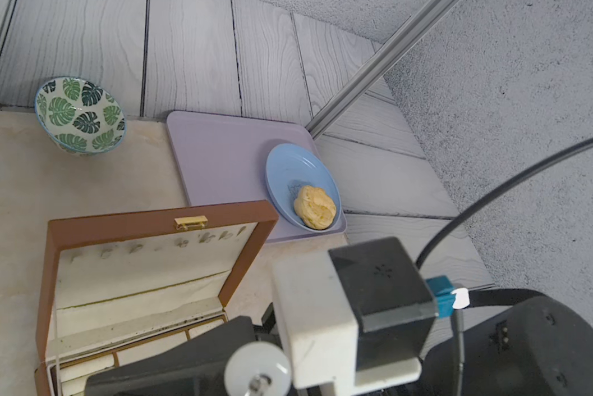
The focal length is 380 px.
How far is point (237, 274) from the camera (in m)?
0.50
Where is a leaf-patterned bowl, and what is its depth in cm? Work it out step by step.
Position in the image: (81, 115)
Edges: (54, 140), (104, 90)
Span in pixels = √((104 - 54)² + (140 - 90)²) = 71 px
Real span ≈ 10.5 cm
Depth = focal length × real span / span in pixels = 380 × 10.5 / 71 = 56.2 cm
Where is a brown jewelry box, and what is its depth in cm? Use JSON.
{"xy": [144, 274], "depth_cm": 40.5}
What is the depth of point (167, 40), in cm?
57.2
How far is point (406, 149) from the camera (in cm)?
77.4
